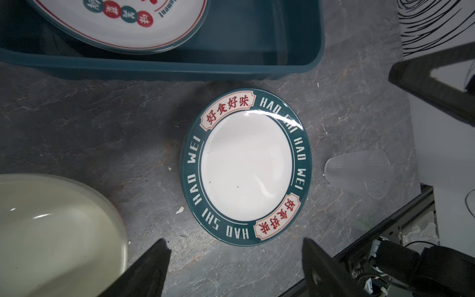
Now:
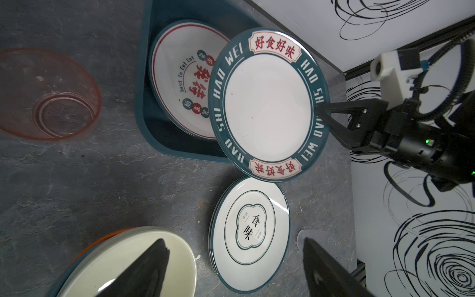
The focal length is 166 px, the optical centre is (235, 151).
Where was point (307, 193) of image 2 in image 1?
[333, 108]
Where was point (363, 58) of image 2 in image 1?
out of view
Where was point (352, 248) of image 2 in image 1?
[412, 170]
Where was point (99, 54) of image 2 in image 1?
out of view
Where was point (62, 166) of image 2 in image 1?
out of view
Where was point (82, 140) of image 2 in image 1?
out of view
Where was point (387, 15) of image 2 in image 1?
out of view
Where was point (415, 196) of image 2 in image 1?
out of view
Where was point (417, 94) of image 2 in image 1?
moved
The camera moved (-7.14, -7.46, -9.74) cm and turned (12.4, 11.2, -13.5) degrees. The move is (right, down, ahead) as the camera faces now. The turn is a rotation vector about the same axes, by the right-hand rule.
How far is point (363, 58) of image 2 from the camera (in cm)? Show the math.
Match in image 1: out of view, so can't triangulate
Estimated depth: about 65.0 cm
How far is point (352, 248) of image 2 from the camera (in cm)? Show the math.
Match in image 1: (412, 170)
Lens distortion: small, but non-square pixels can throw off triangulation
Estimated depth: about 60.5 cm
